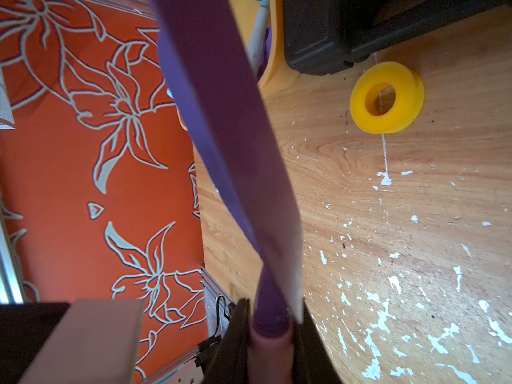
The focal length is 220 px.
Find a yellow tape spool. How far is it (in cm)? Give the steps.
Pixel: (388, 74)
Edge pixels: (356, 81), (415, 117)
Size in pixels = √((415 − 356)² + (117 − 81)²) = 69 px
Physical size ≈ 6.2 cm
Distance from the camera = focal length × physical size / size in pixels = 220 × 6.2 / 69 = 19.8 cm
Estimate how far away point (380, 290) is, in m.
0.250
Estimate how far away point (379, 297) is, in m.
0.253
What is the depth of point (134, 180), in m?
0.609
